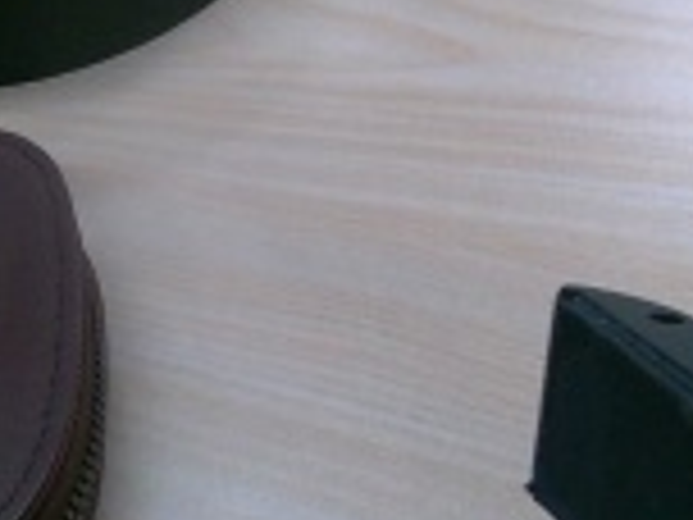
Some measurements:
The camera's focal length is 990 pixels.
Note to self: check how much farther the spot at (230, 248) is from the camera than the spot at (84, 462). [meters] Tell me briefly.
Around 0.049 meters, I think.

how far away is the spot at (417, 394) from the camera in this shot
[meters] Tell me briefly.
It's 0.179 meters away.

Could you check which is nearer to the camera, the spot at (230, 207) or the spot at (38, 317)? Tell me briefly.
The spot at (38, 317), by the look of it.

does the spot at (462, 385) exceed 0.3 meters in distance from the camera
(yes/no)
no

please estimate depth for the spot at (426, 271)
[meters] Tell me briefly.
0.197 meters from the camera.

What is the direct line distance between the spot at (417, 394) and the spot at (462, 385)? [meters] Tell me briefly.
Roughly 0.008 meters.

